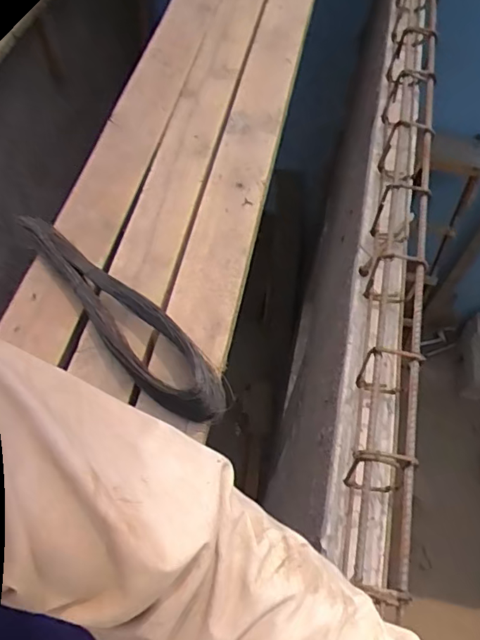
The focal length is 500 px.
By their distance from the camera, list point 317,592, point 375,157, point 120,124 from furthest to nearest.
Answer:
point 375,157, point 120,124, point 317,592

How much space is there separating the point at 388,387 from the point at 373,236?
335mm

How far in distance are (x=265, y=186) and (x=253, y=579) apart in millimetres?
769

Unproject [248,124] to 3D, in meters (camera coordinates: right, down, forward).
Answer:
(0.017, -0.387, 0.993)

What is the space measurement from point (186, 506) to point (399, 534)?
48.4cm

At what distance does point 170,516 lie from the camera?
273 millimetres

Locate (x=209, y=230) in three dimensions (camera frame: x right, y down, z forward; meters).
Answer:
(-0.054, -0.158, 0.884)

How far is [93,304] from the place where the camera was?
797 millimetres

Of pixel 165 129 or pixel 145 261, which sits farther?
pixel 165 129

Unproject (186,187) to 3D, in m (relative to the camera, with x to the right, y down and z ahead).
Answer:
(-0.102, -0.255, 0.964)

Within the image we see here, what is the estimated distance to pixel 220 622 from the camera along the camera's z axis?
28.2cm

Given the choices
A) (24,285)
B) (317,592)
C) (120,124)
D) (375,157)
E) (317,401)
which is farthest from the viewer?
(317,401)

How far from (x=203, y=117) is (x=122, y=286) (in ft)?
1.629

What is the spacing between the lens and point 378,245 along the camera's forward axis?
1.049m

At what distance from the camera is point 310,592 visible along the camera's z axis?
29.8 cm

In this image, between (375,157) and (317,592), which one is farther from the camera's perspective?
(375,157)

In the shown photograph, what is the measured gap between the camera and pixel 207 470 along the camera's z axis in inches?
11.93

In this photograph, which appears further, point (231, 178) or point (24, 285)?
point (231, 178)

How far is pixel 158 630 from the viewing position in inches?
10.74

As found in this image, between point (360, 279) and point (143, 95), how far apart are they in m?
0.615

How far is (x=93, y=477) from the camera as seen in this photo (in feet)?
0.783

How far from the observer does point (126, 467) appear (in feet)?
0.937

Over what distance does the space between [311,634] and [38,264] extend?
2.307 ft
